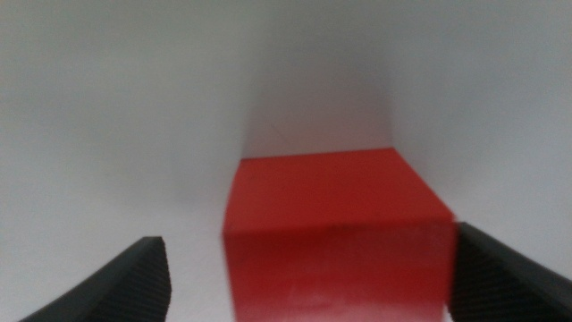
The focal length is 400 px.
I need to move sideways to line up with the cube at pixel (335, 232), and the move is 0.6 centimeters right.
